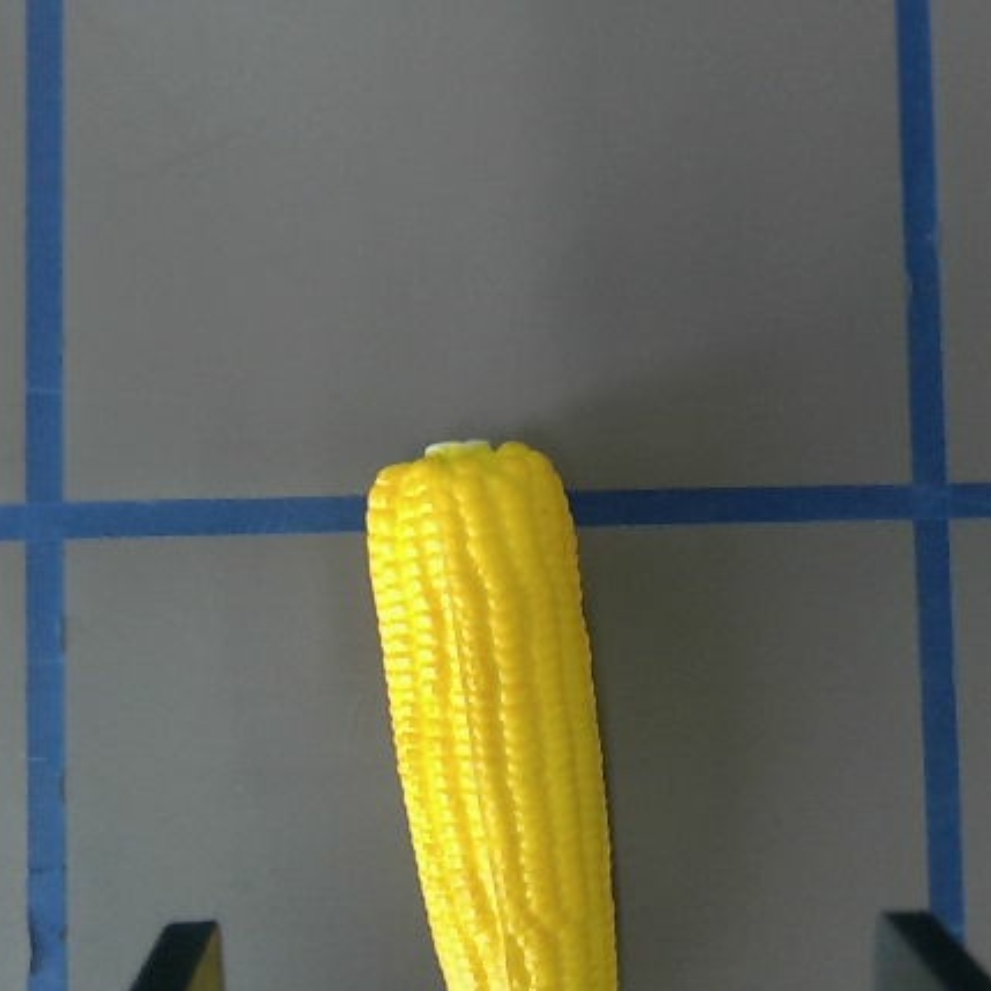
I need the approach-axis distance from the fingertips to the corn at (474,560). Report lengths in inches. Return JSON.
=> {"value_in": 3.5}
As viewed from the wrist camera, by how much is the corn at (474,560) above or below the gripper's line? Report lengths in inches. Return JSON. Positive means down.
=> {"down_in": -1.9}
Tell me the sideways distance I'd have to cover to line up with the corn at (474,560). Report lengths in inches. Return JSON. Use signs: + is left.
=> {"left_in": 0.3}
